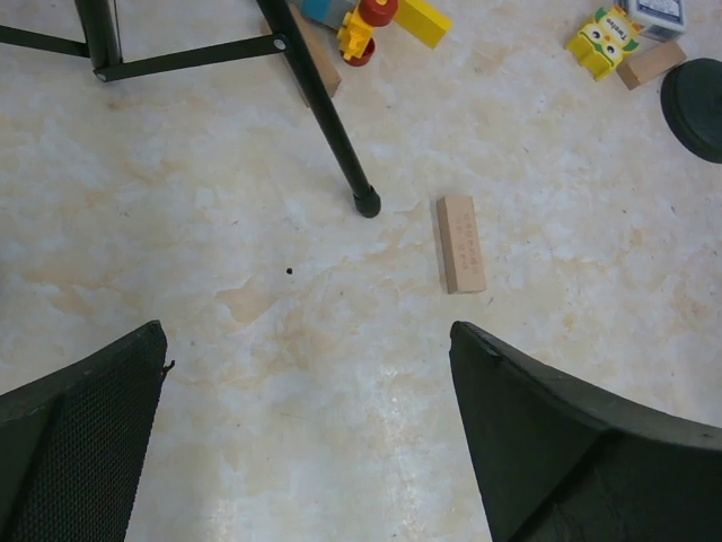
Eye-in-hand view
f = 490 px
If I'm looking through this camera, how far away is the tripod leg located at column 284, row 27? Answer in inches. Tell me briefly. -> 9.2 inches or so.
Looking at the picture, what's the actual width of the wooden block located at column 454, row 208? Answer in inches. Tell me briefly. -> Just about 1.1 inches.
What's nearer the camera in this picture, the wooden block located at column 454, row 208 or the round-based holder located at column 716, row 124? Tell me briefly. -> The nearer one is the wooden block.
